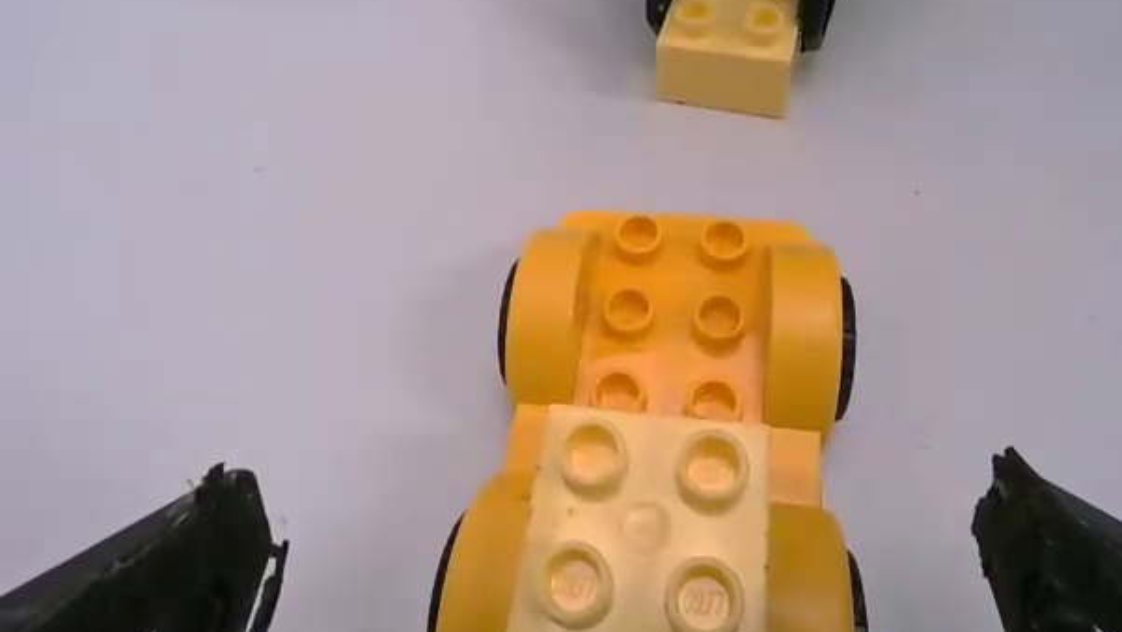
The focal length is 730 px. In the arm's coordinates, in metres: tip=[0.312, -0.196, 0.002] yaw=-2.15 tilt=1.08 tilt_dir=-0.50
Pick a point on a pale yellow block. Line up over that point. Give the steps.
Pale yellow block: at (645, 530)
Where the gripper would land: (618, 515)
Offset right in the image ≈ 0.004 m
Offset up in the image ≈ -0.002 m
Image right, in the arm's axes = (cos(yaw), sin(yaw)) = (cos(-2.15), sin(-2.15)) = (-0.547, -0.837)
Image up, in the arm's axes = (-sin(yaw), cos(yaw)) = (0.837, -0.547)
Move = offset right * image right + offset up * image up = 0.004 * (-0.547, -0.837) + (-0.002) * (0.837, -0.547) = (-0.004, -0.002) m
Target = tip + move = (0.312, -0.196) + (-0.004, -0.002) = (0.308, -0.198) m
Length of the move = sqrt((-0.004)^2 + (-0.002)^2) = 0.004 m
Already lined up (within 0.02 m)? 0.004 < 0.02, so yes
